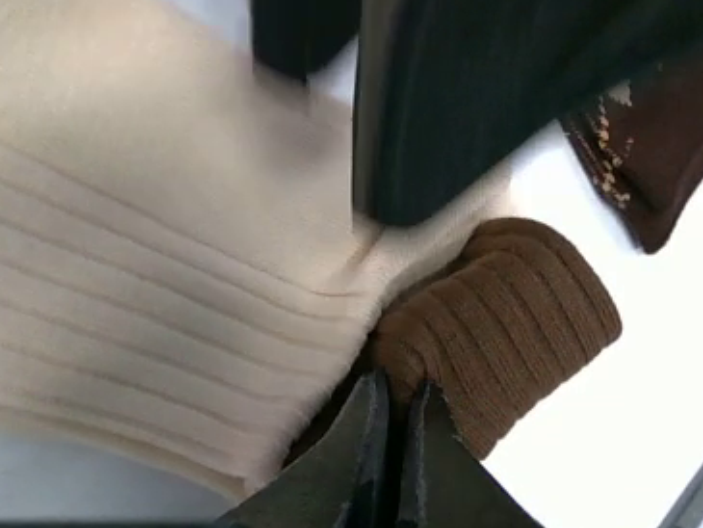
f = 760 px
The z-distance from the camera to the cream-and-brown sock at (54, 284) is 130 millimetres.
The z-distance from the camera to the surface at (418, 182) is 101 millimetres.
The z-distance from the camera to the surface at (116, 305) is 135 millimetres.
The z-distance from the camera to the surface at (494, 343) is 147 millimetres.
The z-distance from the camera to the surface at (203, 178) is 145 millimetres.
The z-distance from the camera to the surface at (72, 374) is 132 millimetres.
